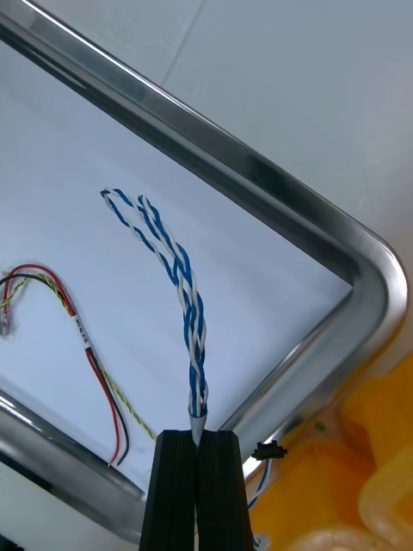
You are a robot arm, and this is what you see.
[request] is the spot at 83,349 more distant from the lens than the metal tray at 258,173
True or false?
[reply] true
